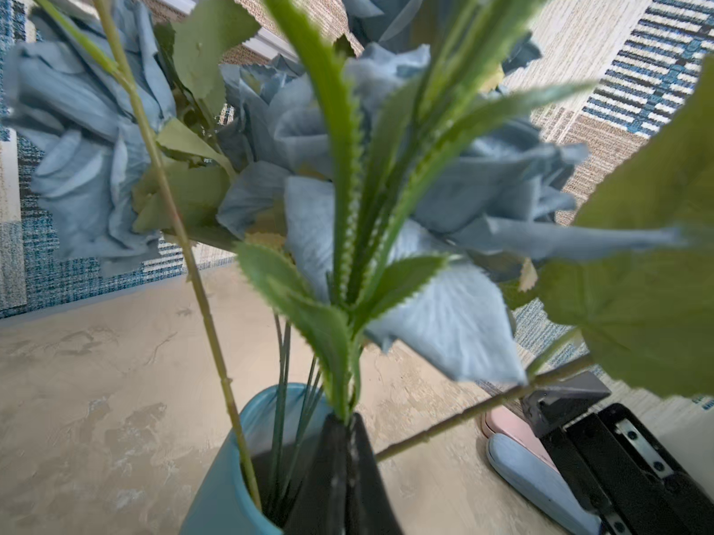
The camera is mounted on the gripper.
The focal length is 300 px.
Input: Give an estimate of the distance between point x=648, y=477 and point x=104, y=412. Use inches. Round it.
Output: I get 19in.
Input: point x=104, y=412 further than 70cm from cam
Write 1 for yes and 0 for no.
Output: 0
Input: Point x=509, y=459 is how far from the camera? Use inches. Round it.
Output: 19in from the camera.
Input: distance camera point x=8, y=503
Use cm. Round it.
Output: Looks like 23cm.
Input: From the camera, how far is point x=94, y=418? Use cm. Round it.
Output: Looks like 30cm.
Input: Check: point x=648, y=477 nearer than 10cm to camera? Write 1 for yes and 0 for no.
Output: 0
